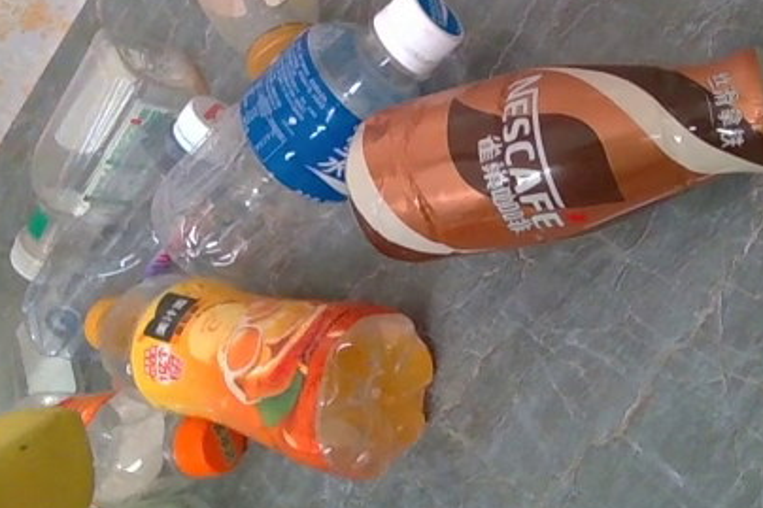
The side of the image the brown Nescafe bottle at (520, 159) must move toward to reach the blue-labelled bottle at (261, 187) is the left.
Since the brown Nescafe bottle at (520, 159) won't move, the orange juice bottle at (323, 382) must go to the right in the image to meet it.
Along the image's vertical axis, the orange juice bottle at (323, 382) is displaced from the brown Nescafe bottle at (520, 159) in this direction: down.
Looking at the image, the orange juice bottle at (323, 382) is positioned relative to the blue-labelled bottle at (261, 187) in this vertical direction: down.
